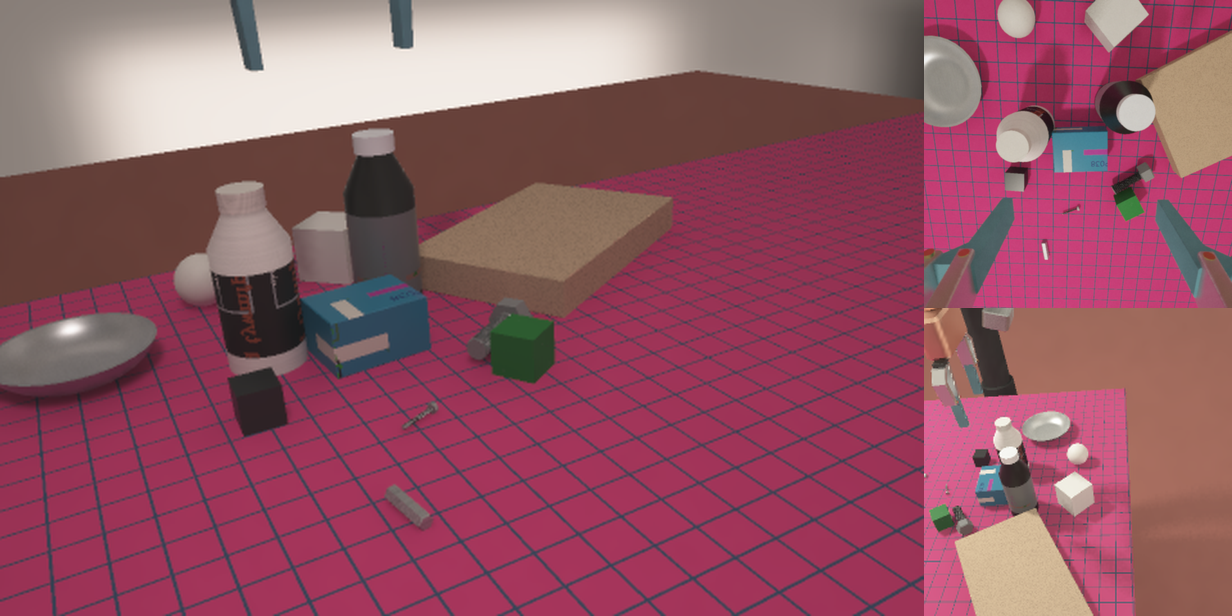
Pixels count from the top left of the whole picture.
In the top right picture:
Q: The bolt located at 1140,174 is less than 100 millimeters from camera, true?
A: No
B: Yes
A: A
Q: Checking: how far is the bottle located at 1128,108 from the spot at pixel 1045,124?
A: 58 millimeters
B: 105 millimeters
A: B
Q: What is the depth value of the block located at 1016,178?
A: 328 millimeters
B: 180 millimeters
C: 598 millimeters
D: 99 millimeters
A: A
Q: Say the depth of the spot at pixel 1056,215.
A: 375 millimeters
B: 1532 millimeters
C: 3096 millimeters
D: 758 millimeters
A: A
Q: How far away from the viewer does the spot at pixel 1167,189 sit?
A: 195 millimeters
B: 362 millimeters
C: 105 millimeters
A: B
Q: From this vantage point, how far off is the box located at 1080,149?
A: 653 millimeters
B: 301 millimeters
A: B
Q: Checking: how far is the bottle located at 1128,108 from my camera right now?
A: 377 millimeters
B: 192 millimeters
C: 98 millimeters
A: B
